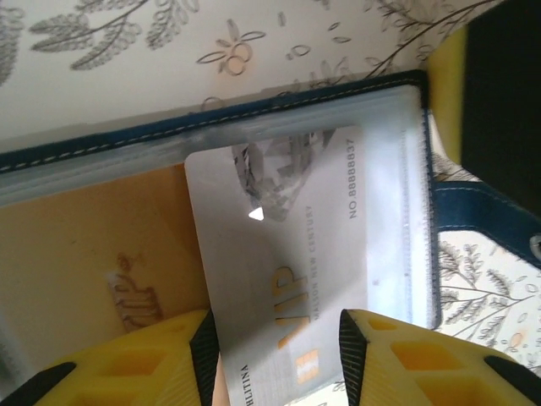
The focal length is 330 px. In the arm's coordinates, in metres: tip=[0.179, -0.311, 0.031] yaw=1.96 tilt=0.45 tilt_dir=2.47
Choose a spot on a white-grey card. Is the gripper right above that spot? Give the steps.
White-grey card: pixel (287, 211)
Going straight down, the gripper lands at: (271, 312)
Gap right in the image ≈ 0.005 m
Gap up in the image ≈ 0.031 m
Image right, in the arm's axes = (cos(yaw), sin(yaw)) = (cos(1.96), sin(1.96)) = (-0.379, 0.925)
Image up, in the arm's axes = (-sin(yaw), cos(yaw)) = (-0.925, -0.379)
Move = gap right × image right + gap up × image up = 0.005 × (-0.379, 0.925) + 0.031 × (-0.925, -0.379) = (-0.031, -0.007) m
Target = tip + move = (0.179, -0.311) + (-0.031, -0.007) = (0.148, -0.318) m
Length of the move = √((-0.031)² + (-0.007)²) = 0.032 m
Lined up (within 0.02 m)? 0.032 ≥ 0.02, so no
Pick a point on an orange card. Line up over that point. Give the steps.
Orange card: pixel (85, 254)
Going straight down, the gripper lands at: (271, 312)
Gap right in the image ≈ -0.047 m
Gap up in the image ≈ 0.026 m
Image right, in the arm's axes = (cos(yaw), sin(yaw)) = (cos(1.96), sin(1.96)) = (-0.379, 0.925)
Image up, in the arm's axes = (-sin(yaw), cos(yaw)) = (-0.925, -0.379)
Move = gap right × image right + gap up × image up = -0.047 × (-0.379, 0.925) + 0.026 × (-0.925, -0.379) = (-0.006, -0.053) m
Target = tip + move = (0.179, -0.311) + (-0.006, -0.053) = (0.173, -0.364) m
Length of the move = √((-0.006)² + (-0.053)²) = 0.053 m
Lined up to begin with (within 0.02 m)? 0.053 ≥ 0.02, so no
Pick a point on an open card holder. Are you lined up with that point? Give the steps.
Open card holder: pixel (254, 118)
Going straight down, the gripper lands at: (271, 312)
Gap right in the image ≈ -0.002 m
Gap up in the image ≈ 0.057 m
Image right, in the arm's axes = (cos(yaw), sin(yaw)) = (cos(1.96), sin(1.96)) = (-0.379, 0.925)
Image up, in the arm's axes = (-sin(yaw), cos(yaw)) = (-0.925, -0.379)
Move = gap right × image right + gap up × image up = -0.002 × (-0.379, 0.925) + 0.057 × (-0.925, -0.379) = (-0.052, -0.023) m
Target = tip + move = (0.179, -0.311) + (-0.052, -0.023) = (0.127, -0.334) m
Length of the move = √((-0.052)² + (-0.023)²) = 0.057 m
Lined up (within 0.02 m)? 0.057 ≥ 0.02, so no
